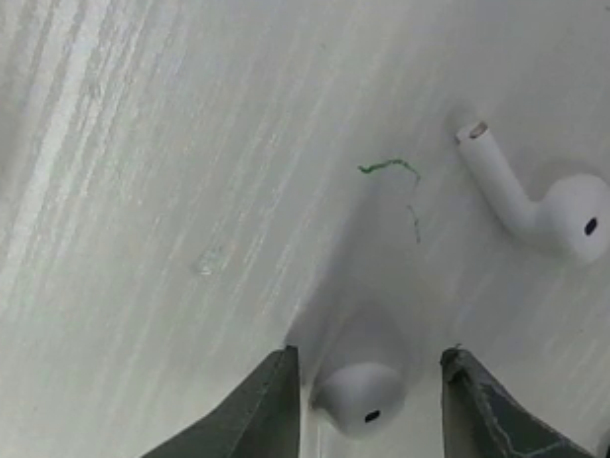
**Question:** Who's closer to the camera, the surface at (585, 222) or the surface at (212, 318)?
**Answer:** The surface at (585, 222)

**Question:** So how far away from us is the surface at (101, 145) in this picture? A rough figure will do.
**Answer:** 14 centimetres

**Question:** What is the distance between the camera and the surface at (231, 245)? A rough figure will do.
**Answer:** 14 centimetres

**Question:** Tell me how far it is between the surface at (101, 145) and the surface at (291, 194). A rough figure will do.
**Answer:** 3 centimetres

